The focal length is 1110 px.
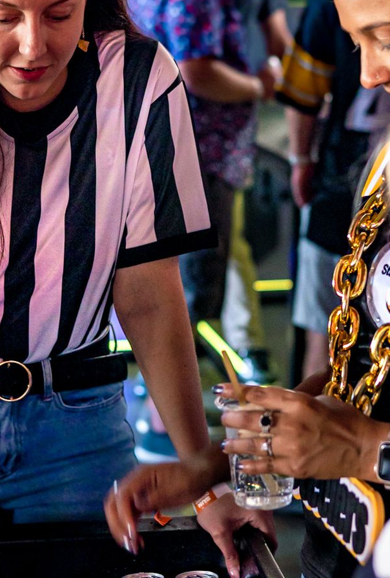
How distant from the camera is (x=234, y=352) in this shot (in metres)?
4.74

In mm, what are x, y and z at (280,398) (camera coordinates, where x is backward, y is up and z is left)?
(-1265, -125, -98)

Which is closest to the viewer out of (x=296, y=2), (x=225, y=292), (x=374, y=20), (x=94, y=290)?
(x=374, y=20)

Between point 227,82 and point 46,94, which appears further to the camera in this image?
point 227,82

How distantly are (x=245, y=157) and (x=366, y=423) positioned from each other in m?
3.05

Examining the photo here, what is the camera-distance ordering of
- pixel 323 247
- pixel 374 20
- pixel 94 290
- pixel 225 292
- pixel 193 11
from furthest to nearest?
pixel 225 292 > pixel 193 11 > pixel 323 247 > pixel 94 290 > pixel 374 20

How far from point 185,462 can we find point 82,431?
0.22 m

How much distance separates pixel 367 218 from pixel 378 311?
132mm

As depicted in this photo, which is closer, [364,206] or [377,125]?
[364,206]

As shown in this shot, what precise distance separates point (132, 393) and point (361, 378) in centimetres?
312

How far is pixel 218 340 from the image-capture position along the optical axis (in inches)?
173

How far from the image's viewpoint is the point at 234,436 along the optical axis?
4.34 feet

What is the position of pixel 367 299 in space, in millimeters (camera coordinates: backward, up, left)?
(-1478, -14, -232)

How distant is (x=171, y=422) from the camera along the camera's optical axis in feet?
5.84

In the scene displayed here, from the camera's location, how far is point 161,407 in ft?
5.88

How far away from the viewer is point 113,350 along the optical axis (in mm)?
1880

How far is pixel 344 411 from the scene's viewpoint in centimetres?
129

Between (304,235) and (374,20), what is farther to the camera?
(304,235)

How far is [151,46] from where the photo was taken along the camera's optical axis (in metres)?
1.76

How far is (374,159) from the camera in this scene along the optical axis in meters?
1.61

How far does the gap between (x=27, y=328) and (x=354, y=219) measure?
1.71 ft

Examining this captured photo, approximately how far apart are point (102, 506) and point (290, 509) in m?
2.05

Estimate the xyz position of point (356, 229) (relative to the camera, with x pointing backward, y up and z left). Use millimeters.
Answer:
(-1502, 81, -221)
